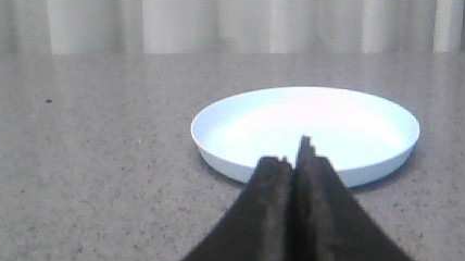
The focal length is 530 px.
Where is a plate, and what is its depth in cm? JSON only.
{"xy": [364, 132], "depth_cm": 46.8}
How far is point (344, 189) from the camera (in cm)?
10.2
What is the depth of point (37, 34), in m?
0.775
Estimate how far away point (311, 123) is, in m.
0.490
